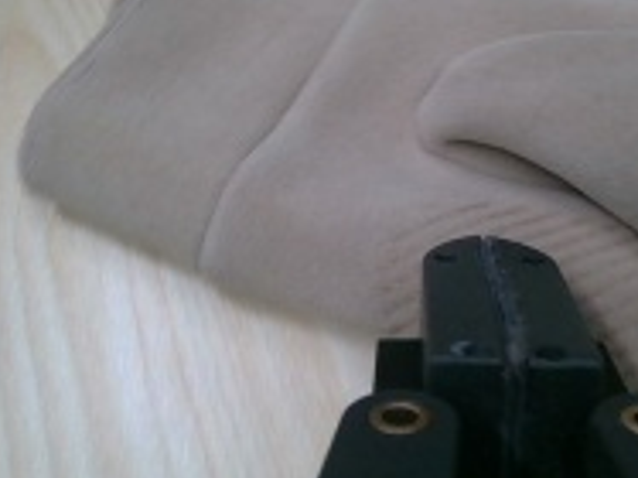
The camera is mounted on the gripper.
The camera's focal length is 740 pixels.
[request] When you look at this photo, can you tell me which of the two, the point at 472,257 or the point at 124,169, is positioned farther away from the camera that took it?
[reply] The point at 124,169
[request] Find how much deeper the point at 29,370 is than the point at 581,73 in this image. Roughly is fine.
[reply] About 31mm
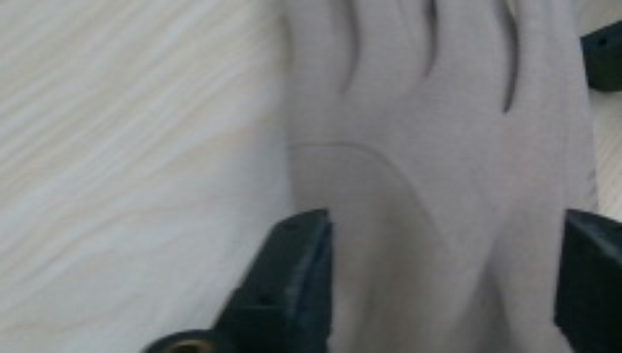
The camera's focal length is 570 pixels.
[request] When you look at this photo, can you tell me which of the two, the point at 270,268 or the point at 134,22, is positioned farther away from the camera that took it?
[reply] The point at 134,22
